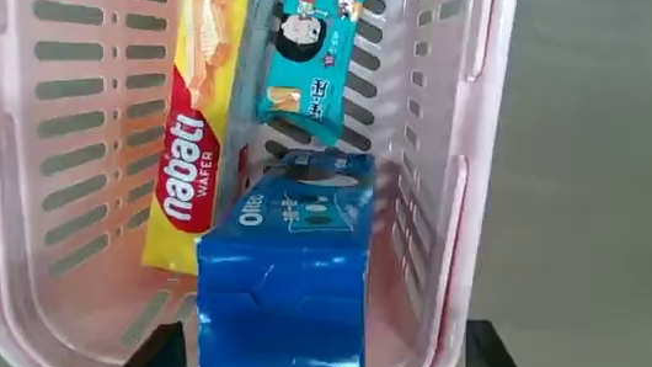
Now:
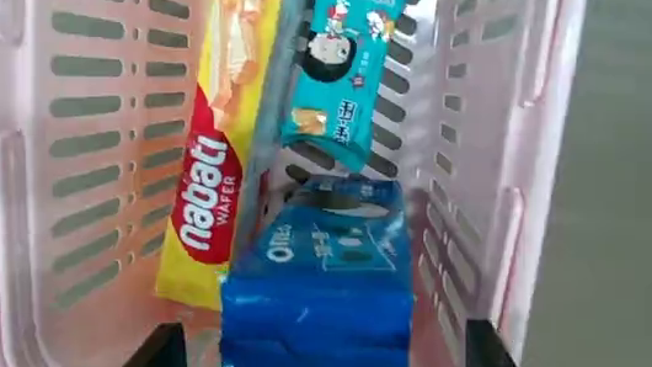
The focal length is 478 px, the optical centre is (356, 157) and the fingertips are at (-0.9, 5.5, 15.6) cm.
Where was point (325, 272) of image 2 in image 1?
[290, 233]
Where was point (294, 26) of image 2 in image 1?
[266, 8]
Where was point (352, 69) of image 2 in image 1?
[323, 48]
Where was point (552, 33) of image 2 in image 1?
[489, 15]
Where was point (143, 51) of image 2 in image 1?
[122, 34]
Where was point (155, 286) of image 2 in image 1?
[143, 255]
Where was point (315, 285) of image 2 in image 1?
[281, 245]
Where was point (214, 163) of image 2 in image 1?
[193, 139]
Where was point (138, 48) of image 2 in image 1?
[117, 32]
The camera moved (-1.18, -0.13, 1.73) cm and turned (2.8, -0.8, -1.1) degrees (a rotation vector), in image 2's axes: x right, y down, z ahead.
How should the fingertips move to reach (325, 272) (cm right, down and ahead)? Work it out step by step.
In image 1: (290, 233)
Lens distortion: small
Corrected for the turn = (290, 233) rotated by (-2.8, 0.8, 1.1) degrees = (295, 256)
Disparity in x = 295 − 325 = -30 px
Pixels from centre = 295 − 356 = -61 px
Depth = (focal length × move right − pixels from centre × move ahead) / disparity = (478 × (-1.18) − (-61) × 1.73) / (-30) = (-564.04 − (-105.53)) / (-30) = -458.51 / (-30) = 15.3 cm
Right of the camera = (x − centre x) × depth / focal length = (325 − 356) × 15.3 / 478 = -1.0 cm
Down from the camera = (y − centre y) × depth / focal length = (272 − 157) × 15.3 / 478 = 3.7 cm
Offset = (right, down, depth) − fingertips = (-1.0, 3.7, 15.3) − (-0.9, 5.5, 15.6) = (-0.1, -1.8, -0.3) cm
Between the fingers? maybe
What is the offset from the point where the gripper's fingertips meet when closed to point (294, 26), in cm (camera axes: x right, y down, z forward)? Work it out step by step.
In image 1: (266, 8)
Lens distortion: small
Corrected for the turn = (266, 8) rotated by (-2.8, 0.8, 1.1) degrees = (277, 32)
Disparity in x = 277 − 294 = -17 px
Pixels from centre = 277 − 356 = -79 px
Depth = (focal length × move right − pixels from centre × move ahead) / disparity = (478 × (-1.18) − (-79) × 1.73) / (-17) = (-564.04 − (-136.67)) / (-17) = -427.37 / (-17) = 25.1 cm
Right of the camera = (x − centre x) × depth / focal length = (294 − 356) × 25.1 / 478 = -3.3 cm
Down from the camera = (y − centre y) × depth / focal length = (26 − 157) × 25.1 / 478 = -6.9 cm
Offset = (right, down, depth) − fingertips = (-3.3, -6.9, 25.1) − (-0.9, 5.5, 15.6) = (-2.4, -12.4, 9.5) cm
Between the fingers? no
